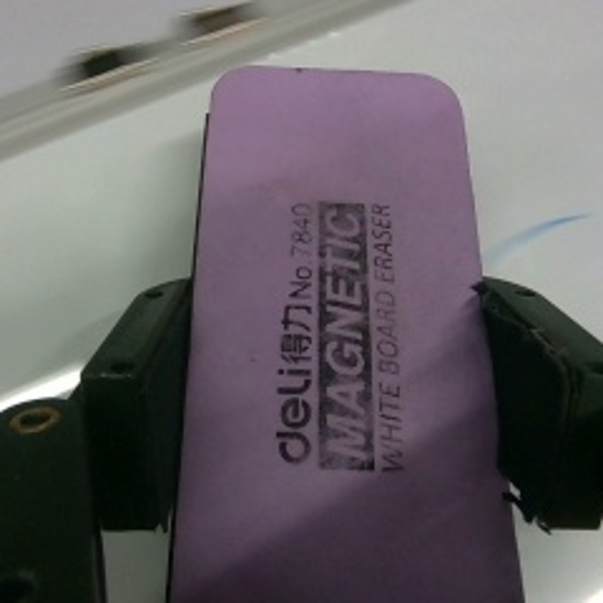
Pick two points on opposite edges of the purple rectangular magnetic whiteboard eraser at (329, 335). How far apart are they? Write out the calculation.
True size ~ 4.5 cm
Endpoints: (192, 335), (483, 335)
Size in the image = 483 - 192 = 291 px
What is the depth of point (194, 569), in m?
0.071
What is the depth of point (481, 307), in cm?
8.7
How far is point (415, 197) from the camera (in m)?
0.094
